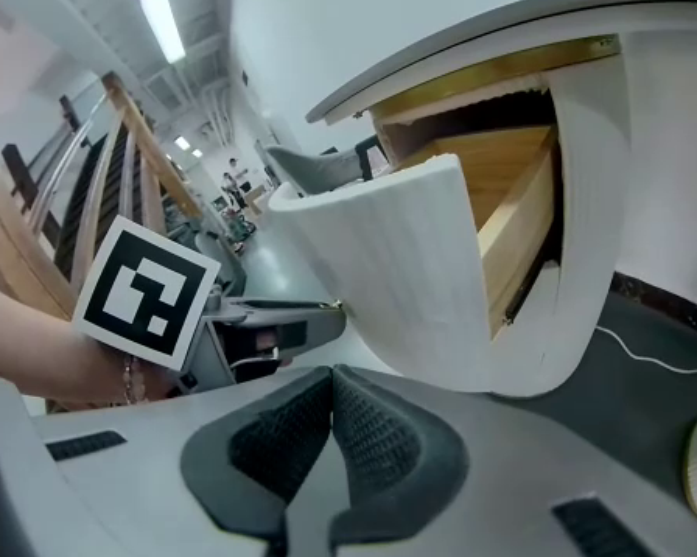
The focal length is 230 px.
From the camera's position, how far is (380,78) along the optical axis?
0.15m

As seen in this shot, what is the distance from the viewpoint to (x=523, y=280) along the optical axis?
207 millimetres

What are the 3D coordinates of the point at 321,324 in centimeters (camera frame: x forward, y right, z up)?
(19.6, -2.2, -3.9)

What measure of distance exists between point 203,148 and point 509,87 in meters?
4.78

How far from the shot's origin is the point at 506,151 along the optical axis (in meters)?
0.23

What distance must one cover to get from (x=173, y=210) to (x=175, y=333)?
8.115 feet

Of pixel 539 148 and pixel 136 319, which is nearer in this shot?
pixel 136 319

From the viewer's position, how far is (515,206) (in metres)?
0.16

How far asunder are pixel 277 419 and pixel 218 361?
0.08 meters

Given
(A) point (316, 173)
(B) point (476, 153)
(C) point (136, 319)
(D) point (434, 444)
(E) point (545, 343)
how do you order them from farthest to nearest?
(A) point (316, 173), (E) point (545, 343), (B) point (476, 153), (C) point (136, 319), (D) point (434, 444)

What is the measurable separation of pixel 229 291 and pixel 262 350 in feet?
5.74

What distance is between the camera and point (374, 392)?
0.08m

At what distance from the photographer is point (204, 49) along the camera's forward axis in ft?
5.58

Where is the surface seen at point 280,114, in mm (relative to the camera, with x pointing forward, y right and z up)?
(2065, -705, 1722)

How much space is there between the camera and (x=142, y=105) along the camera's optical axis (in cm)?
193.8

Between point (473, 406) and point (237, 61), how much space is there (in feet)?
11.35

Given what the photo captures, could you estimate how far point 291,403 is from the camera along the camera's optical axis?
7.6cm

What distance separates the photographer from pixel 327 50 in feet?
2.94

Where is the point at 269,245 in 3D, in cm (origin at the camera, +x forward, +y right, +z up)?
(255.5, -88.7, 36.8)

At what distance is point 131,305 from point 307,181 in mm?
905

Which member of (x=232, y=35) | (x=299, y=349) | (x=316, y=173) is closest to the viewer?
(x=299, y=349)

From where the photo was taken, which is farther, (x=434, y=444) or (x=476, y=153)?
(x=476, y=153)
